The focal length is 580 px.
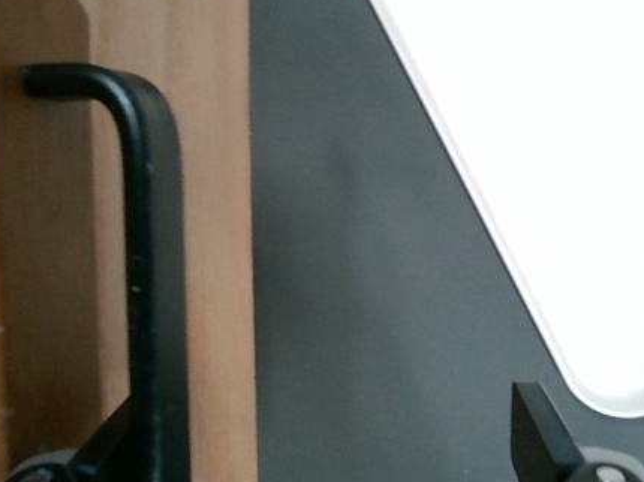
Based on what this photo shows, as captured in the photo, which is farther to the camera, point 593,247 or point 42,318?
point 593,247

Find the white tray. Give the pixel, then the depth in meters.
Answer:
(619,90), 0.326 meters

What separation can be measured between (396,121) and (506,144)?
0.244 ft

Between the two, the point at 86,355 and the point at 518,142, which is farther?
the point at 518,142

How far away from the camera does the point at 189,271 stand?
0.196 metres

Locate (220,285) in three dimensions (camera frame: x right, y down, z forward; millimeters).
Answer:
(-36, 16, 213)

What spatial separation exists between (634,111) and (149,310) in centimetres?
31.4

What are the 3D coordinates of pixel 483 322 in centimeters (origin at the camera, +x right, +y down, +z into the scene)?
(10.6, 5.4, 37.8)

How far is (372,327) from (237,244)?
20.4 cm

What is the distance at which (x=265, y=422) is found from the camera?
1.475 feet

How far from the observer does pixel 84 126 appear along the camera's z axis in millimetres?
158

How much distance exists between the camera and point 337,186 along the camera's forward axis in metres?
0.401

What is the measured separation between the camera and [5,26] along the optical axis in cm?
13.4

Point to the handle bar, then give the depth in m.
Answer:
(155, 283), 0.122 m

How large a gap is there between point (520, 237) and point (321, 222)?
136 millimetres

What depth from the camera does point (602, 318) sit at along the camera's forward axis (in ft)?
1.145

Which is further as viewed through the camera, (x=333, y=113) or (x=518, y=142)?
(x=333, y=113)

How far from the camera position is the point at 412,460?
410 millimetres

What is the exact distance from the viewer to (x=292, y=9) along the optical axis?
0.394 m
